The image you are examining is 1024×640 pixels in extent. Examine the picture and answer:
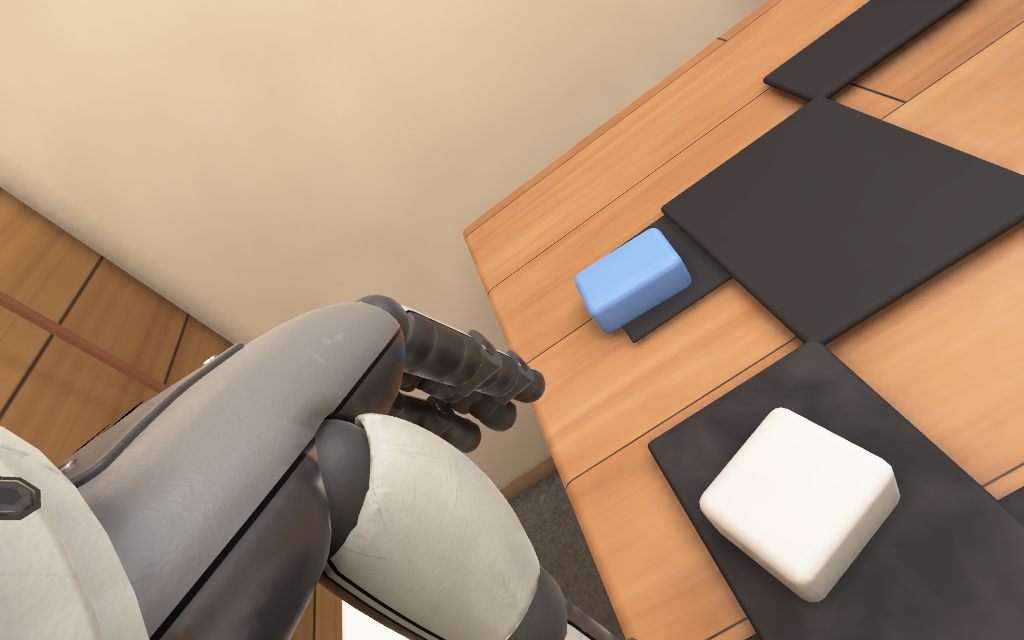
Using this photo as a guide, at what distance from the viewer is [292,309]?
37.18 inches

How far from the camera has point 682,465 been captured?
1.249 ft

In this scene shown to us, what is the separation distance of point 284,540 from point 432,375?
0.08m

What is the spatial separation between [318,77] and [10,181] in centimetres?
41.9

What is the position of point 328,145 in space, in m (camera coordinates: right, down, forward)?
(-0.263, -0.250, 0.807)

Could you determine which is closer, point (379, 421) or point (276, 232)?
point (379, 421)

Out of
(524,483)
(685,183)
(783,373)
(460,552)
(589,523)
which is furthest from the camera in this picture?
(524,483)

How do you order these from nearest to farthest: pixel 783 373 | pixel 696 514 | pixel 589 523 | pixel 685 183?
pixel 696 514
pixel 783 373
pixel 589 523
pixel 685 183

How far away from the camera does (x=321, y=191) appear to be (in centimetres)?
84.3

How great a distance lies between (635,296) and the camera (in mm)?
480

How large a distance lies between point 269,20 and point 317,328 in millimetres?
765

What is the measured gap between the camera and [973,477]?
0.30 m

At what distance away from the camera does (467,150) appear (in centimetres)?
86.3

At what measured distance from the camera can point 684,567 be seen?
1.163 ft

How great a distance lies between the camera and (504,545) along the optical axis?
82mm

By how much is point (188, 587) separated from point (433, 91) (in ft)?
2.73

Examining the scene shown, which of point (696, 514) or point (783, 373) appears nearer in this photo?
point (696, 514)

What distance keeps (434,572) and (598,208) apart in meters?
0.59

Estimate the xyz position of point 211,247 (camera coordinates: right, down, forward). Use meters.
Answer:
(-0.453, -0.109, 0.849)

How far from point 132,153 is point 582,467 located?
72.3 cm

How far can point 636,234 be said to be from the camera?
0.56 m

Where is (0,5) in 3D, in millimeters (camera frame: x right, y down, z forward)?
(-573, -352, 632)
